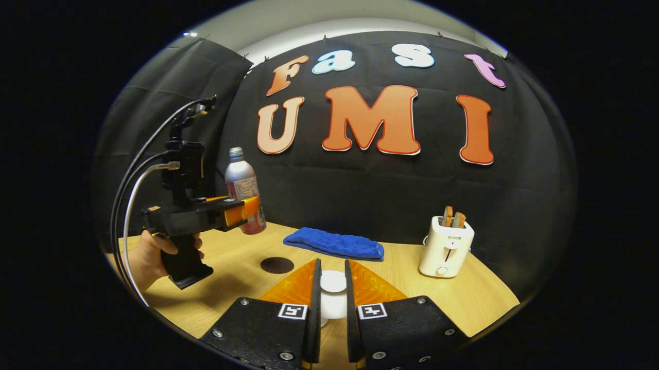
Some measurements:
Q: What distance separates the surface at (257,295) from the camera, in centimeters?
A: 27.8
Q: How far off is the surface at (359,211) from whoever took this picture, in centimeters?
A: 66.4
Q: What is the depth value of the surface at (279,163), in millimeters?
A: 780
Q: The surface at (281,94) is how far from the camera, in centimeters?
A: 77.0
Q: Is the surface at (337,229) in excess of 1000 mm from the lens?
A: no
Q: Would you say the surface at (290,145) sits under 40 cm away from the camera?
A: no
